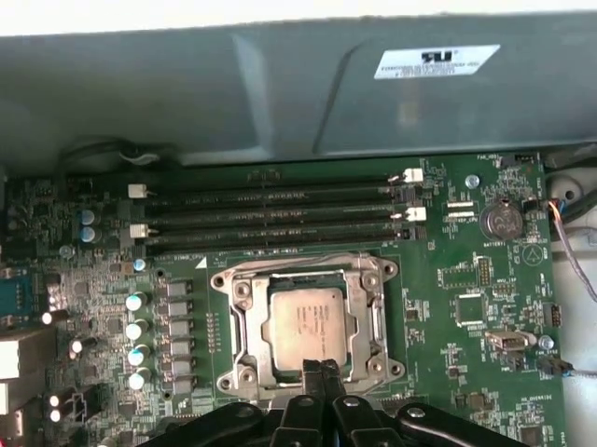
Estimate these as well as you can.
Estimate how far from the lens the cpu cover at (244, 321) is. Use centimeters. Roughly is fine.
Approximately 20 cm.
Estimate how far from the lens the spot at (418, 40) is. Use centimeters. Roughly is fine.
Approximately 9 cm.
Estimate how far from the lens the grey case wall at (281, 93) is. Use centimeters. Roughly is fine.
Approximately 12 cm.
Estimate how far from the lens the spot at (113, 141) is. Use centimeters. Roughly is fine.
Approximately 16 cm.
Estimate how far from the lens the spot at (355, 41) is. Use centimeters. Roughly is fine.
Approximately 9 cm.
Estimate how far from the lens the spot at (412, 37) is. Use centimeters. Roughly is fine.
Approximately 9 cm.
